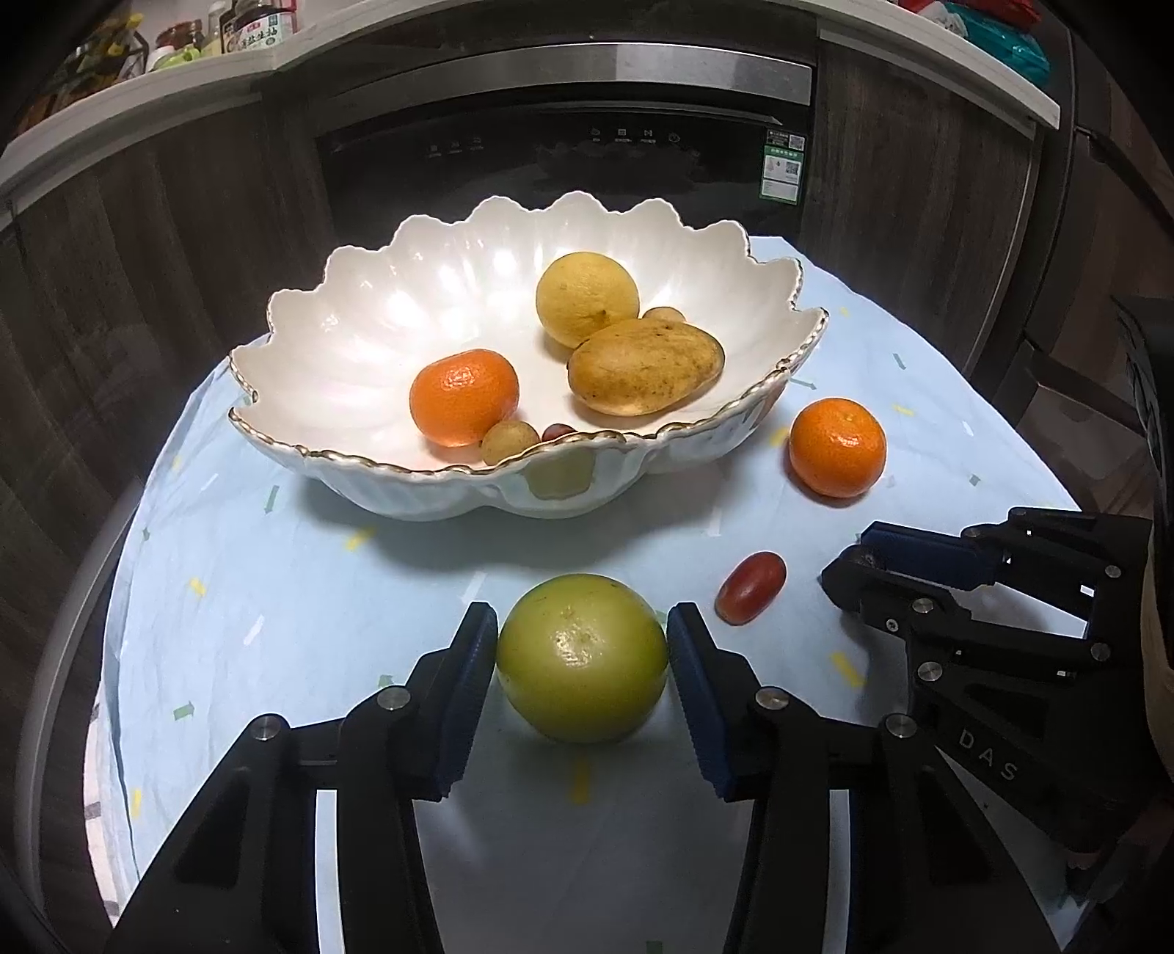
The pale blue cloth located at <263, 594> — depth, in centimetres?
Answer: About 15.0 cm
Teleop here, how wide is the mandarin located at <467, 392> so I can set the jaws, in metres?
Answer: About 0.045 m
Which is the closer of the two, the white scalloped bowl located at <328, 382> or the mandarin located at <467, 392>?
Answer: The mandarin
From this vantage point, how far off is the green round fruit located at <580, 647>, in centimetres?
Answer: About 10.0 cm
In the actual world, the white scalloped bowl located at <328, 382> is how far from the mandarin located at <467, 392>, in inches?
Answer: About 3.8 in
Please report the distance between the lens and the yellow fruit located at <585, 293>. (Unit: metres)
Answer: About 0.200 m
